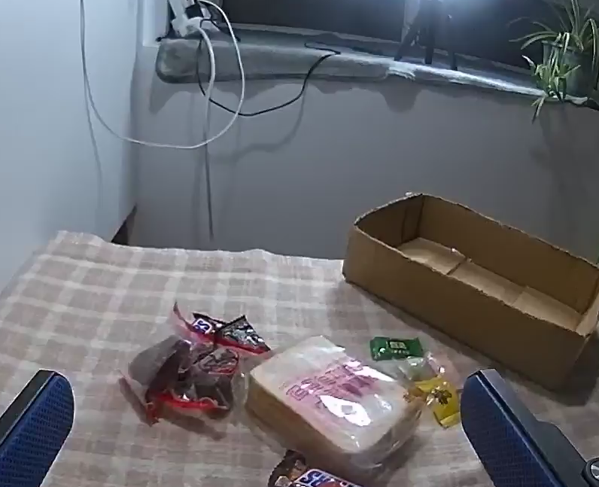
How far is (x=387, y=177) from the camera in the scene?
0.888m

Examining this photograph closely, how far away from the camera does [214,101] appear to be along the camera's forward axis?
2.535ft

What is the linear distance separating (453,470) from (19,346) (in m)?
0.346

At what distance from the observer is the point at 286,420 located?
0.284 metres

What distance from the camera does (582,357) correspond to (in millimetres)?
396

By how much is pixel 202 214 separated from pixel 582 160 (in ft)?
2.740

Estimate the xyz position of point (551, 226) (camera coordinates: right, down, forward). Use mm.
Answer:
(584, -37, 957)

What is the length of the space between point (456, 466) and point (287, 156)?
676 mm

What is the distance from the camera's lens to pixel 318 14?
1.451 metres

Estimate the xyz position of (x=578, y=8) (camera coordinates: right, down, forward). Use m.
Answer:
(0.618, -0.505, 0.781)

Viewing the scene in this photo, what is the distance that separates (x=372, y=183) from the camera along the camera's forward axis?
89.3cm

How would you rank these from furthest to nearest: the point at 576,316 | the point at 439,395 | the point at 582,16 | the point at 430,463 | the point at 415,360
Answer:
the point at 582,16 > the point at 576,316 > the point at 415,360 > the point at 439,395 > the point at 430,463

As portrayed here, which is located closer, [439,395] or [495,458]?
[495,458]

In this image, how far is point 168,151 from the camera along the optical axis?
0.848 meters

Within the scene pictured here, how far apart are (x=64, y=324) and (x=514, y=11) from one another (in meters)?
1.722

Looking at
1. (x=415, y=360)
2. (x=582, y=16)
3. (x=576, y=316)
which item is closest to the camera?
(x=415, y=360)

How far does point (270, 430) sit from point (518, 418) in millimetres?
239

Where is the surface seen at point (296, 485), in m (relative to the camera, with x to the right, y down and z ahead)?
(0.000, 0.140, 0.242)

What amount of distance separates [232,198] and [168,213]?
5.34 inches

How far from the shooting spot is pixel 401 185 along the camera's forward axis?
0.896m

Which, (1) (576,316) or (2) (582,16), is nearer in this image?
(1) (576,316)

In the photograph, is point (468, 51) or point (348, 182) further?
point (468, 51)

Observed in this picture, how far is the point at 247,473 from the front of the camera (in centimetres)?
26.3
